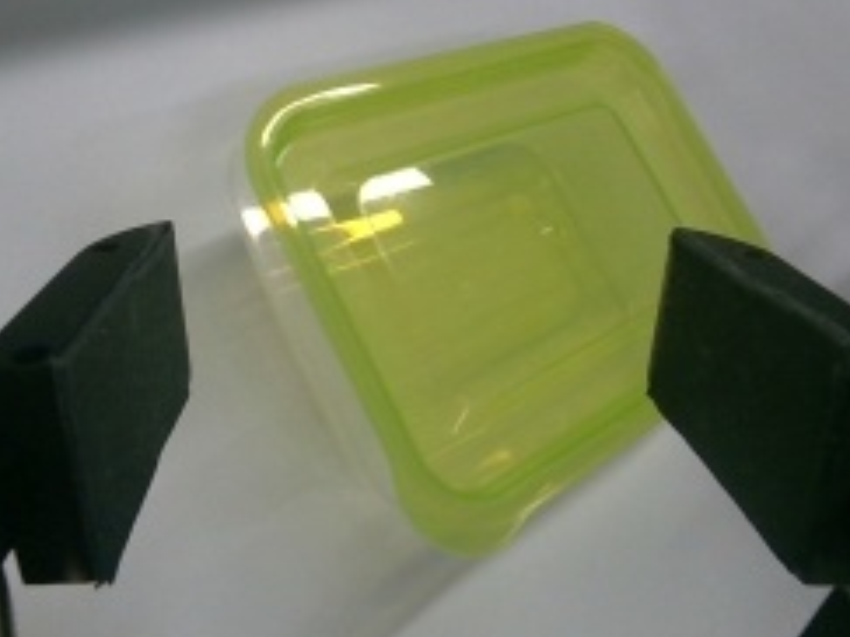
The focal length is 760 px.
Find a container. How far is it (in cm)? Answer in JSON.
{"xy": [477, 180], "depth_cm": 26.1}
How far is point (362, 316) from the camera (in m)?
0.222
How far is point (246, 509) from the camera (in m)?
0.189
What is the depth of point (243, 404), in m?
0.198
